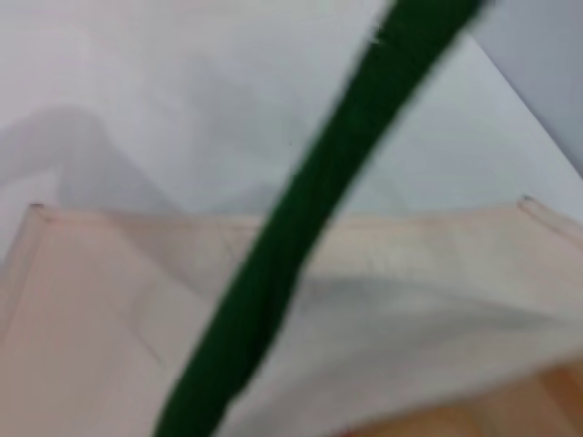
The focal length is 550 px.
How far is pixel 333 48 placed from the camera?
55.1 centimetres

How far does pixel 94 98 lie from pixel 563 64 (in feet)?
1.309

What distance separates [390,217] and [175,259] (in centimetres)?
15.6

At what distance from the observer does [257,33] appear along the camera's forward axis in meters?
0.548

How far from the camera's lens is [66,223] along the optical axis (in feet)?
1.138

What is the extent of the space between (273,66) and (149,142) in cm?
15.7

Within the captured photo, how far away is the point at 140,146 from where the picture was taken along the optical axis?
1.349ft

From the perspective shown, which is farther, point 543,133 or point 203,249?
point 543,133

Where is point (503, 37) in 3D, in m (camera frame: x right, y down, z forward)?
(0.210, -0.186, 0.568)

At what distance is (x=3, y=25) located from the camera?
0.490 m

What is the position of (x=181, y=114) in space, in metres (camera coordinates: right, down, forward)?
(-0.093, -0.085, 0.445)

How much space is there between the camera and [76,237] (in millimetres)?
341

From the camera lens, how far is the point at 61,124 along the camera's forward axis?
41.4cm

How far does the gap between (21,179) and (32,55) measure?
0.153 m

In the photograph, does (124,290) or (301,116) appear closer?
(124,290)

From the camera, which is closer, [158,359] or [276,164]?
[158,359]

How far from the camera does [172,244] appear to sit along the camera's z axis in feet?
1.143

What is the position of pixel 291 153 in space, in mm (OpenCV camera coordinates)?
(-5, -52, 432)

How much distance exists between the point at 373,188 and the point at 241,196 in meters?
0.102

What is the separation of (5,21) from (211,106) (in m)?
0.210

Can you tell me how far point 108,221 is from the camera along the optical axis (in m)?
0.353
